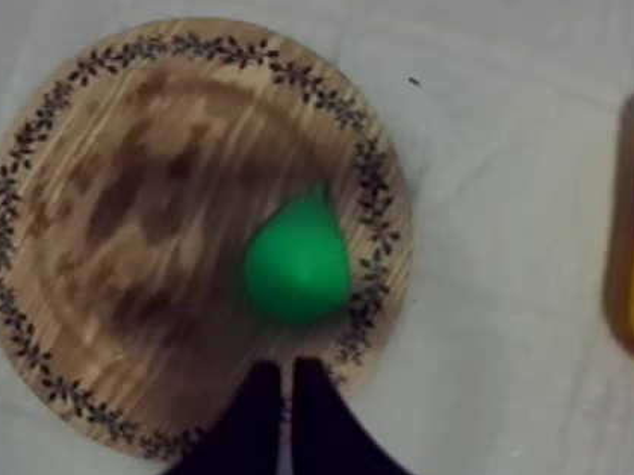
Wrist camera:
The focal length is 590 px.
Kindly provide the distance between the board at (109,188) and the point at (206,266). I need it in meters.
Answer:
0.088 meters
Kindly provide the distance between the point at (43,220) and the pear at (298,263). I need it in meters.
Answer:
0.192 meters
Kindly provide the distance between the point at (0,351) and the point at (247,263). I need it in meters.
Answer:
0.204 meters
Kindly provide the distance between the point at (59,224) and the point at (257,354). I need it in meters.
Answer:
0.165 meters
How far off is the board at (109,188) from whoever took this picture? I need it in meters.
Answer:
0.386 meters
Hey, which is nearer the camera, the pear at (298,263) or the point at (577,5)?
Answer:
the pear at (298,263)
